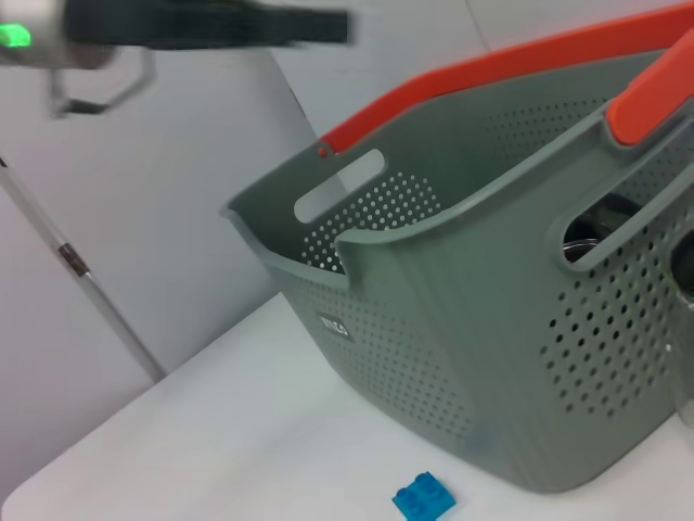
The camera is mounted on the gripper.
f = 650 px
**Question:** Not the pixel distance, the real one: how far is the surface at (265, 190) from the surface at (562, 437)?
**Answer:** My estimate is 13.6 inches.

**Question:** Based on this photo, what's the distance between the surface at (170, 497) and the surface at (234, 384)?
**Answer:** That's roughly 6.0 inches.

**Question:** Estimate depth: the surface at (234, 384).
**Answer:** 28.2 inches, roughly.

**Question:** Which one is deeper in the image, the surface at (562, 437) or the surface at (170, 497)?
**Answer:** The surface at (170, 497), it's more distant.

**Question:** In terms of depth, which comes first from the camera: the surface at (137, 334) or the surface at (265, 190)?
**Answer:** The surface at (265, 190), by the look of it.

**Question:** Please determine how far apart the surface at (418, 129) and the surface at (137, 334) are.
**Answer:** approx 17.5 inches

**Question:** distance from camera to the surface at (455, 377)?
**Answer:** 14.2 inches, roughly.

